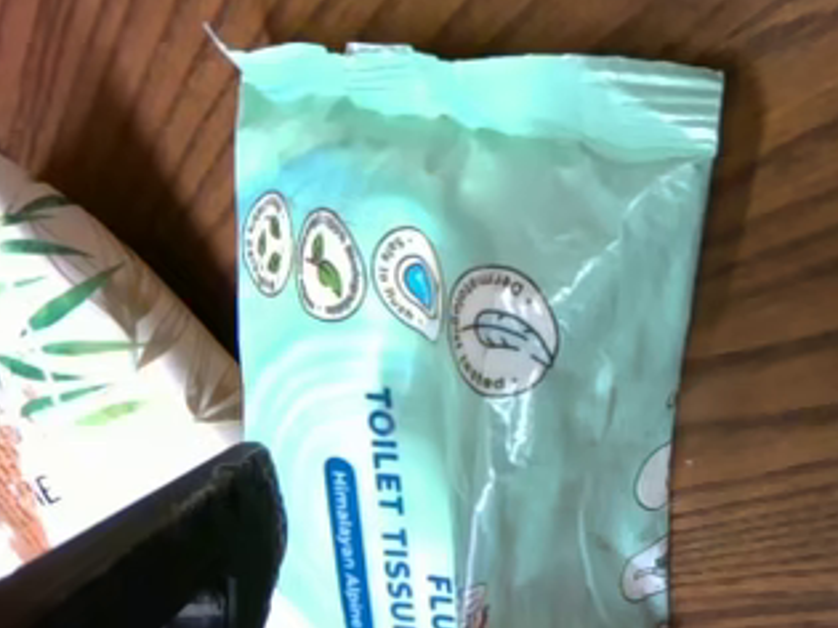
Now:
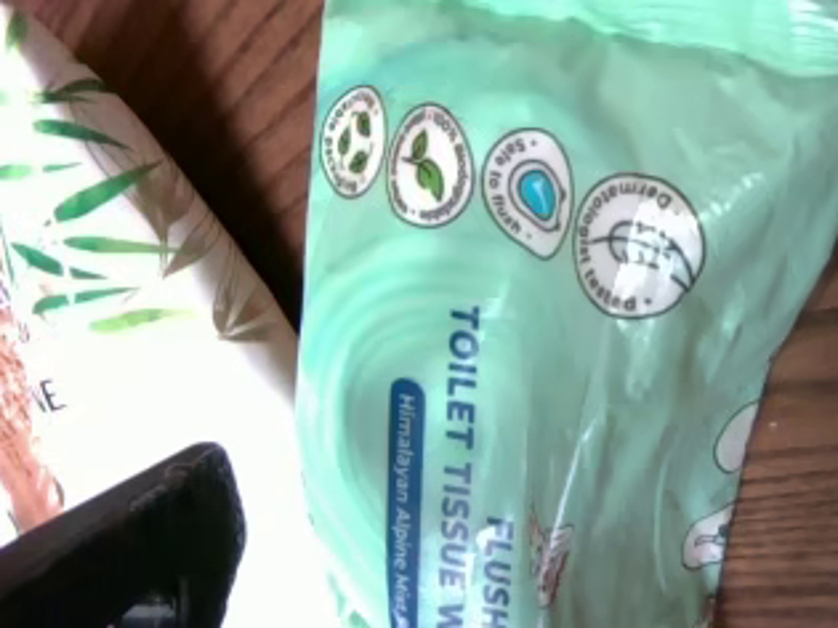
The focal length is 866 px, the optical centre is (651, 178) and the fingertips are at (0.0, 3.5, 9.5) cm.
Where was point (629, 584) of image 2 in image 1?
[566, 624]
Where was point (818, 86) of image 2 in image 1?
[642, 171]
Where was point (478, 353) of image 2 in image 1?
[395, 429]
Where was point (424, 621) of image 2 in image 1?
out of view
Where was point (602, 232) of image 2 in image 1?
[469, 321]
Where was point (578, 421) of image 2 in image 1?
[471, 491]
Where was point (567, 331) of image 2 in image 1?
[457, 408]
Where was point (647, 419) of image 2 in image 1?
[539, 480]
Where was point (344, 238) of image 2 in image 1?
[269, 332]
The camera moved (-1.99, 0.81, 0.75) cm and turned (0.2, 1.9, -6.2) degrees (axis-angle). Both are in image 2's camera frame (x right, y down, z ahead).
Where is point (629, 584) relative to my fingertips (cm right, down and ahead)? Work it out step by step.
Same point in image 1: (566, 624)
Lens distortion: small
Without the rotation = (566, 624) rotated by (-0.2, -1.9, 6.2) degrees = (489, 617)
Shift in x = 489 - 629 = -140 px
Pixels from centre = 489 - 651 = -162 px
Depth = (focal length * move right - pixels from centre * move ahead) / shift = (866 * (-1.99) - (-162) * 0.75) / (-140) = (-1723.34 - (-121.5)) / (-140) = -1601.84 / (-140) = 11.4 cm
Right of the camera = (x - centre x) * depth / focal length = (629 - 651) * 11.4 / 866 = -0.3 cm
Down from the camera = (y - centre y) * depth / focal length = (584 - 178) * 11.4 / 866 = 5.3 cm
From the fingertips = (right, down, depth) - fingertips = (-0.3, 5.3, 11.4) - (0.0, 3.5, 9.5) = (-0.3, 1.8, 1.9) cm
Between the fingers? no
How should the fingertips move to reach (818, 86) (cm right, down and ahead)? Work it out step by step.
Same point in image 1: (642, 171)
Lens distortion: small
Without the rotation = (642, 171) rotated by (-0.2, -1.9, 6.2) degrees = (614, 172)
Shift in x = 614 - 818 = -204 px
Pixels from centre = 614 - 651 = -37 px
Depth = (focal length * move right - pixels from centre * move ahead) / shift = (866 * (-1.99) - (-37) * 0.75) / (-204) = (-1723.34 - (-27.75)) / (-204) = -1695.59 / (-204) = 8.3 cm
Right of the camera = (x - centre x) * depth / focal length = (818 - 651) * 8.3 / 866 = 1.6 cm
Down from the camera = (y - centre y) * depth / focal length = (86 - 178) * 8.3 / 866 = -0.9 cm
From the fingertips = (right, down, depth) - fingertips = (1.6, -0.9, 8.3) - (0.0, 3.5, 9.5) = (1.6, -4.4, -1.2) cm
Between the fingers? no
